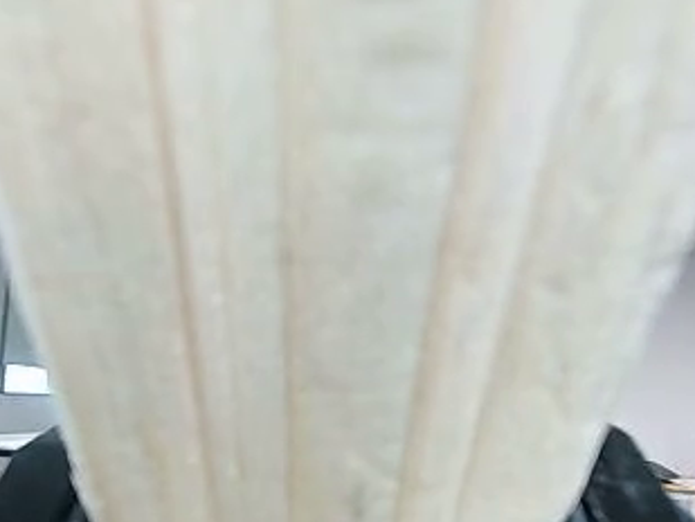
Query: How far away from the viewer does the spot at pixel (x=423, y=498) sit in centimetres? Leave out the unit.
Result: 5.6
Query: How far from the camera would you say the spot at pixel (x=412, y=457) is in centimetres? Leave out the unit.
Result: 5.5
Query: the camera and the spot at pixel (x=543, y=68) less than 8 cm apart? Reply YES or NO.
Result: YES.
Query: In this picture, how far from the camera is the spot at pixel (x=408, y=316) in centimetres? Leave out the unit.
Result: 5.2
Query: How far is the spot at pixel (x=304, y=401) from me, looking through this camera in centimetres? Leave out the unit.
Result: 5.3
